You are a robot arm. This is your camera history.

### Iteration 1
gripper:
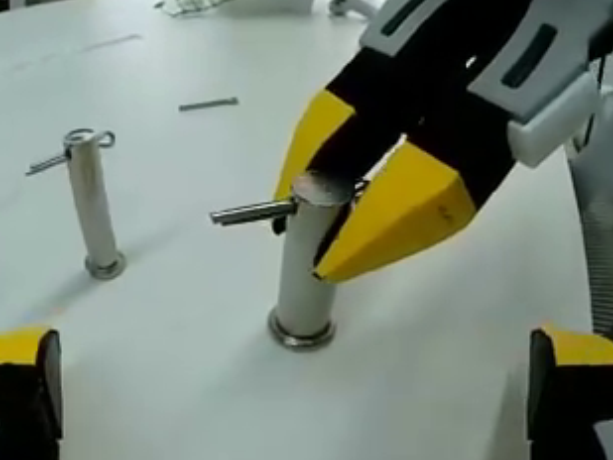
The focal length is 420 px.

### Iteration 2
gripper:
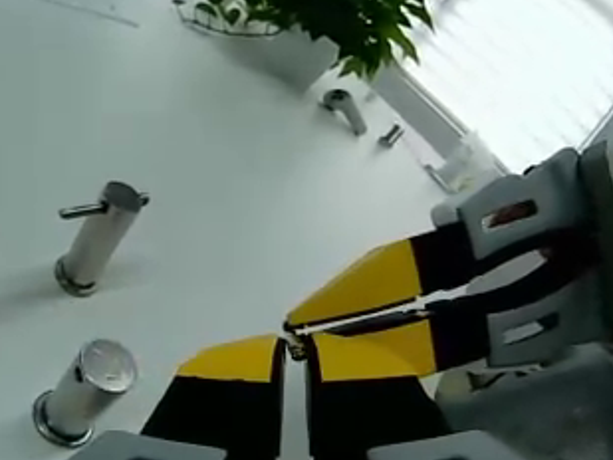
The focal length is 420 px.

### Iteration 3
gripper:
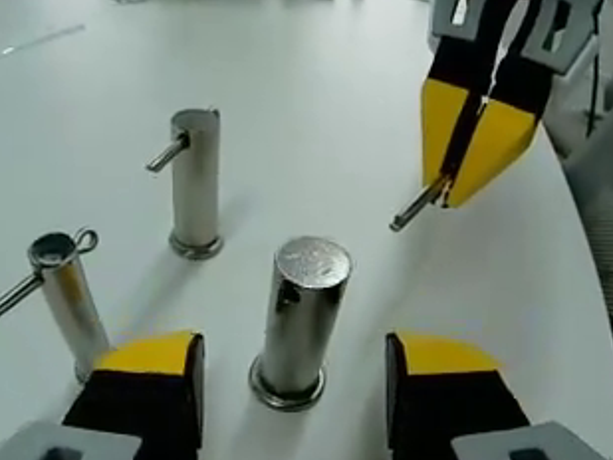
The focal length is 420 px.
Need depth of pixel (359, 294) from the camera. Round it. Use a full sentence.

The distance from the camera to pixel (359, 294) is 19cm.

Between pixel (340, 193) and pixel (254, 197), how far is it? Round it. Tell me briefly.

Straight-line distance, pixel (254, 197) to pixel (340, 193): 5cm.

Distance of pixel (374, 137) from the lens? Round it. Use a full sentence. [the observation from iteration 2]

From the lens, pixel (374, 137) is about 103cm away.

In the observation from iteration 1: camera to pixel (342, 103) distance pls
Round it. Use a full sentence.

Judging by eye, pixel (342, 103) is 13cm from the camera.

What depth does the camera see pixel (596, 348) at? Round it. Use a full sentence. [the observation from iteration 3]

The depth of pixel (596, 348) is 17cm.

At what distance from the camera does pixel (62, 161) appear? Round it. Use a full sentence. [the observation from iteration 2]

Pixel (62, 161) sits 24cm from the camera.

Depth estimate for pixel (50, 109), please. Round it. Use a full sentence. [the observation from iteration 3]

Along the camera's viewing axis, pixel (50, 109) is 27cm out.

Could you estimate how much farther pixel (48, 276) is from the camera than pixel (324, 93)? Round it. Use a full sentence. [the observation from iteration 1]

From the viewpoint, pixel (48, 276) is farther than pixel (324, 93) by approximately 2cm.

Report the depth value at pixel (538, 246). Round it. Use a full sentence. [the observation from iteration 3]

Seen from the camera, pixel (538, 246) lies at a depth of 23cm.

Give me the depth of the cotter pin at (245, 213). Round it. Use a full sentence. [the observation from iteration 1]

The distance from the camera to the cotter pin at (245, 213) is 12cm.

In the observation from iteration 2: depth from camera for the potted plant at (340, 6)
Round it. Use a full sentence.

The estimated depth of the potted plant at (340, 6) from the camera is 76cm.

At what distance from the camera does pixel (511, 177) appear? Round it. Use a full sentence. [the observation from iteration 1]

Measured from the camera, pixel (511, 177) is 29cm away.

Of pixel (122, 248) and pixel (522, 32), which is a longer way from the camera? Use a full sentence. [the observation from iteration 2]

Looking at pixel (122, 248) and pixel (522, 32), the one further back is pixel (522, 32).

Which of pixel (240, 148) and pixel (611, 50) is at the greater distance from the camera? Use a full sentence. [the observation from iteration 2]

Of pixel (240, 148) and pixel (611, 50), the more distant from the viewpoint is pixel (611, 50).

